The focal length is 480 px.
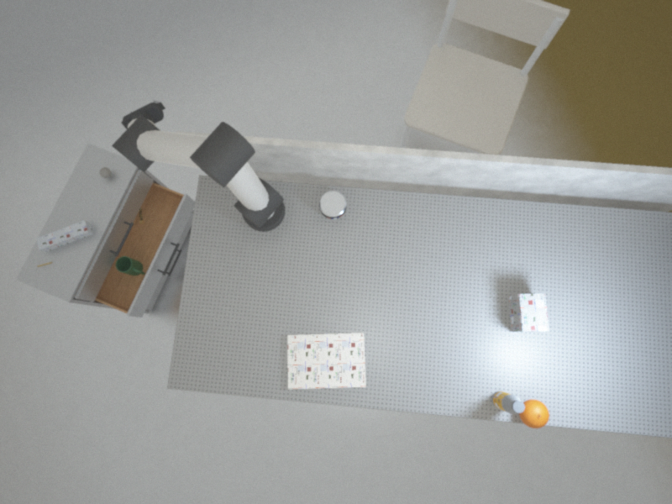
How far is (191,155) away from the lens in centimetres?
108.1

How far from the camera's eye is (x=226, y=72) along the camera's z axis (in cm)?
260.6

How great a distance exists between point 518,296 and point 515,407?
0.303 m

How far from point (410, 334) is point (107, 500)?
1.754 m

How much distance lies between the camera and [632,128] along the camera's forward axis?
2484 mm

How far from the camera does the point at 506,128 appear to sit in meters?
2.015

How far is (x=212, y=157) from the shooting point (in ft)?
3.452

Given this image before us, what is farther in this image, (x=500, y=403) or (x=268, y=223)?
(x=268, y=223)

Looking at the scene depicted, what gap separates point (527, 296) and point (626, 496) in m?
1.495

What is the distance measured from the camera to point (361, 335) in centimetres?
141.7

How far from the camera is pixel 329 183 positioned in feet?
5.299

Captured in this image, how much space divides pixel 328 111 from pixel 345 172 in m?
1.166

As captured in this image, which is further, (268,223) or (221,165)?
(268,223)

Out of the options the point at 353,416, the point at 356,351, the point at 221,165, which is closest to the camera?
the point at 221,165

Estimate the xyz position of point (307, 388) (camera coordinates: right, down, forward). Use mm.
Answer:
(-82, 398, 1393)

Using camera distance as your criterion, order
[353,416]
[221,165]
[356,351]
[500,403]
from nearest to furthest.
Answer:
1. [221,165]
2. [500,403]
3. [356,351]
4. [353,416]

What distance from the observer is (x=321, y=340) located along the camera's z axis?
141.7 centimetres

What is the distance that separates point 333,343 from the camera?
4.641 ft

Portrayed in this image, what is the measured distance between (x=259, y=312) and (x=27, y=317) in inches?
63.62

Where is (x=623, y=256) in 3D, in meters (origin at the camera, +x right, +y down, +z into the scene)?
(0.874, 0.014, 1.450)

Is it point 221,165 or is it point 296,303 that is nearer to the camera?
point 221,165

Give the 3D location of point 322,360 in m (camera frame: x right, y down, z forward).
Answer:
(-0.038, 0.320, 1.406)

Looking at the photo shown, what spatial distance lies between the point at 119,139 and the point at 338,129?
1465mm
